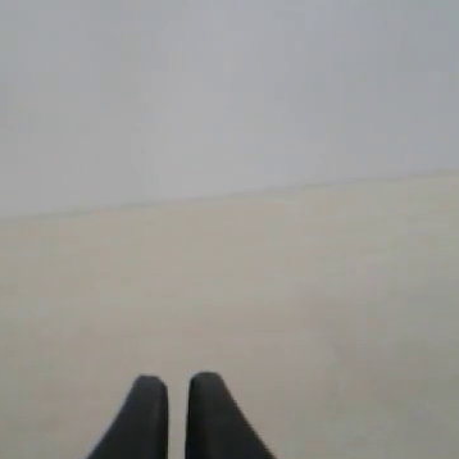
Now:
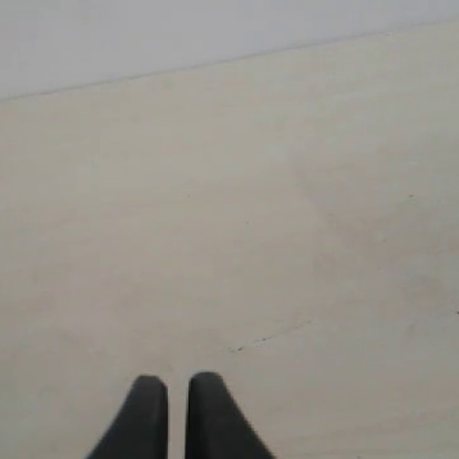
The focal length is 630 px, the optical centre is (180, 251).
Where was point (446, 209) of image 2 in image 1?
[450, 355]
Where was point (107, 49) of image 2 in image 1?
[132, 180]
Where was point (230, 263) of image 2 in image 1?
[238, 393]
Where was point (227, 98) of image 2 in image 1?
[242, 231]
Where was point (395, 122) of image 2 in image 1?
[400, 266]
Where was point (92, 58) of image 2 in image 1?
[119, 188]
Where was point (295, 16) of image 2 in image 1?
[308, 161]
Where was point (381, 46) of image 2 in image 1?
[388, 194]
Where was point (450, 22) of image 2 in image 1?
[453, 175]
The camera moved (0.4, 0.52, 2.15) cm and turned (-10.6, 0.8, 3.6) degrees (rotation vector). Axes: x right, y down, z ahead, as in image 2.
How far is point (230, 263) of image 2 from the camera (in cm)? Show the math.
In image 1: (238, 393)
Lens distortion: small
With the camera's turn undone = (238, 393) rotated by (10.6, -0.8, -3.6) degrees = (233, 271)
Parallax in y = 271 - 263 = 8 px, too small to triangulate
Depth ≈ 39.1 cm
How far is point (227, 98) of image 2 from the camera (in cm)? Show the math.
In image 1: (242, 231)
Lens distortion: small
With the camera's turn undone = (242, 231) rotated by (10.6, -0.8, -3.6) degrees = (229, 109)
Parallax in y = 109 - 98 = 11 px
Pixels from centre = 109 - 251 = -142 px
Depth = (focal length * move down - pixels from centre * move ahead) / parallax = (630 * 0.52 - (-142) * 2.15) / 11 = (327.6 - (-305.3)) / 11 = 632.9 / 11 = 57.5 cm
